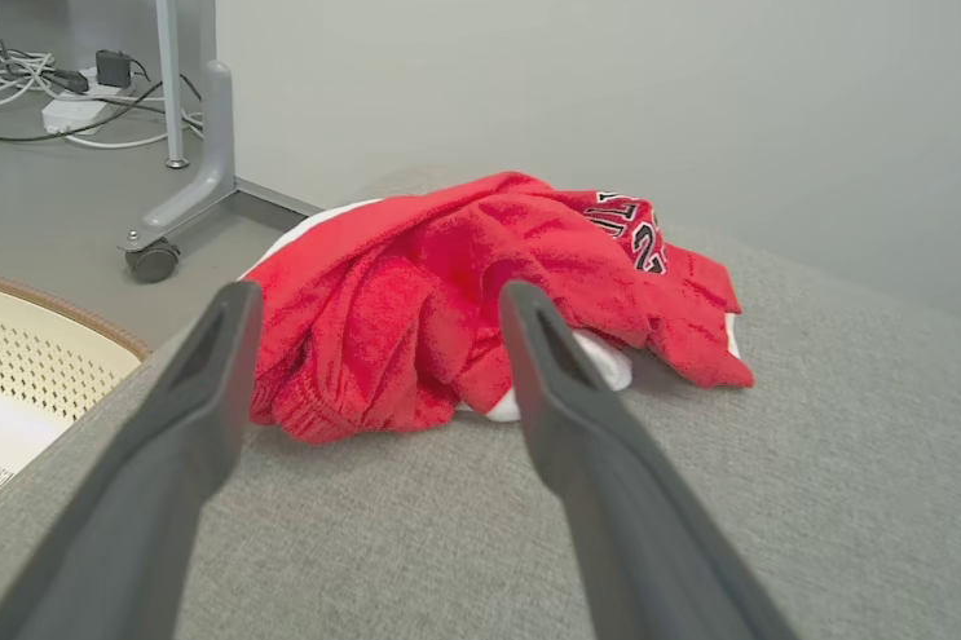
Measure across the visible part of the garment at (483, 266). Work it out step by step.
Real size ~ 9.3 cm
Edge pixels: (471, 182), (505, 420)
Size in pixels = sqrt((505 - 471)**2 + (420 - 182)**2) = 240 px
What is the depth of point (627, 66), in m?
0.644
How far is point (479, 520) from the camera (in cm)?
21.4
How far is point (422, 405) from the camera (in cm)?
23.9
